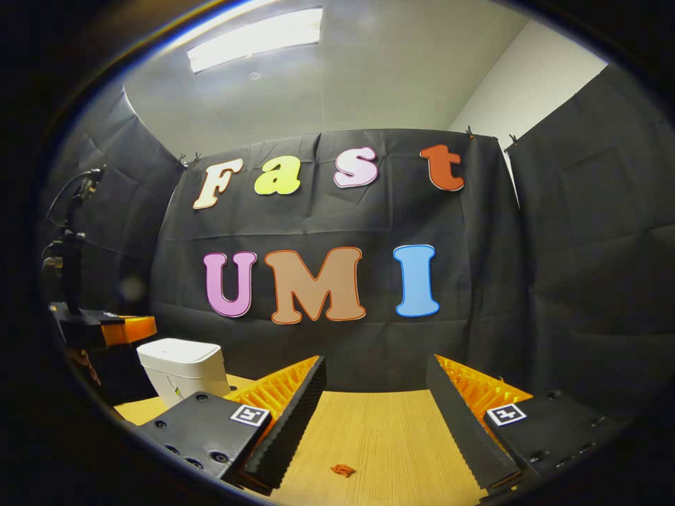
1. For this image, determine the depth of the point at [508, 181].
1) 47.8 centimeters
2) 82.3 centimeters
2) 82.3 centimeters
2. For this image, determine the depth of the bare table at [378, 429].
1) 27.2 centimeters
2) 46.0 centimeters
2) 46.0 centimeters
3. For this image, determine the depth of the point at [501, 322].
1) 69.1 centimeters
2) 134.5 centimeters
1) 69.1 centimeters
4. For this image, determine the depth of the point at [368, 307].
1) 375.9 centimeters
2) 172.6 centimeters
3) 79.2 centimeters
3) 79.2 centimeters
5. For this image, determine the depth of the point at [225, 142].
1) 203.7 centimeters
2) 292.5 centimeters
1) 203.7 centimeters
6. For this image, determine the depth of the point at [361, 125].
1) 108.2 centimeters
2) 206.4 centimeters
2) 206.4 centimeters
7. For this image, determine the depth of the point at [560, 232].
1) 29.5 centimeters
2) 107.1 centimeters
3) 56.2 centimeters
3) 56.2 centimeters
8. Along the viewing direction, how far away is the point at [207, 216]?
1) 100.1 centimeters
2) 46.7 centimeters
1) 100.1 centimeters
